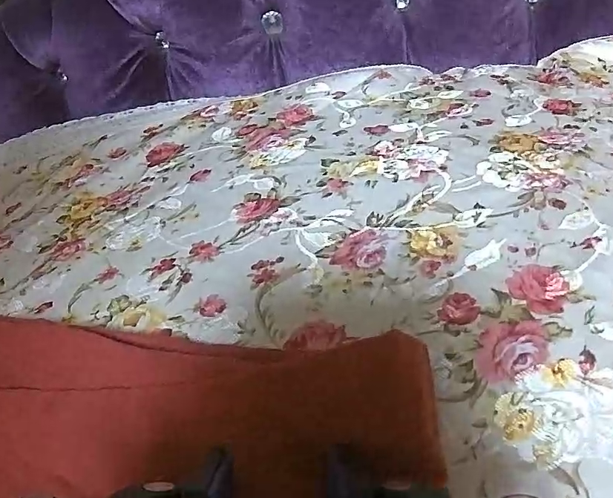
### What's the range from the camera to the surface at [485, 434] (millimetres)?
Around 163 mm.

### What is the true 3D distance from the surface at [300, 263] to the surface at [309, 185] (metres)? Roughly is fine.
Around 0.07 m.

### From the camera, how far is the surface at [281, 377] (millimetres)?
Around 161 mm.

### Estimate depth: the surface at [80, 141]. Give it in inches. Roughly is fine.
Around 16 in.

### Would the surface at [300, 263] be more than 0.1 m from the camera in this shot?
Yes.

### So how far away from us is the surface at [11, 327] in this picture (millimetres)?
Around 220 mm.

